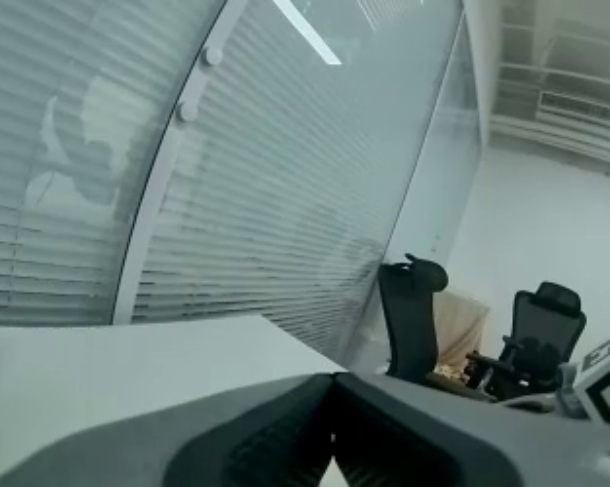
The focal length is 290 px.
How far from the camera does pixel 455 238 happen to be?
120.80 inches

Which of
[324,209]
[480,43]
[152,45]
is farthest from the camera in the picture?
[480,43]

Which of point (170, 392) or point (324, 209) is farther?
point (324, 209)

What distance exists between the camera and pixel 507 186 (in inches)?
112.48

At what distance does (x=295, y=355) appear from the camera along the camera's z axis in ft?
1.699

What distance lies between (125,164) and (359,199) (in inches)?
28.08

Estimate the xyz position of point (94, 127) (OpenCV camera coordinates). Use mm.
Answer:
(-285, -152, 339)

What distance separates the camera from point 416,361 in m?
1.253

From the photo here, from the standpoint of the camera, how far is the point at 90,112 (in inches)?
12.92

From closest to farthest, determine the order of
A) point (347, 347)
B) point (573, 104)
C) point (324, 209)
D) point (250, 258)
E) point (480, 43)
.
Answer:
point (250, 258) < point (324, 209) < point (347, 347) < point (480, 43) < point (573, 104)

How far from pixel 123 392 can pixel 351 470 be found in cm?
29.0

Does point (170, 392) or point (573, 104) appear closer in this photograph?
point (170, 392)

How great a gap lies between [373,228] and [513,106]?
2.979 metres

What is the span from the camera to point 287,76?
0.548m

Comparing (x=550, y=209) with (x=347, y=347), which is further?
(x=550, y=209)

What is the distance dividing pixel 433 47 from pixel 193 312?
4.341 feet

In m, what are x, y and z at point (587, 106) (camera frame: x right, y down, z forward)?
(2.785, -1.370, 1.998)

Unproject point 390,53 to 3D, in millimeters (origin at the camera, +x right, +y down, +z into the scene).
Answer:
(263, -605, 806)

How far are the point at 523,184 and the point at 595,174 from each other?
35.22 inches

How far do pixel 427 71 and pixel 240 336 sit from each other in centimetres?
122.5

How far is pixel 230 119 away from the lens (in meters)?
0.490

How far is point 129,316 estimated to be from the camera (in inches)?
17.87

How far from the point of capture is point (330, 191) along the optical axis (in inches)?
31.76
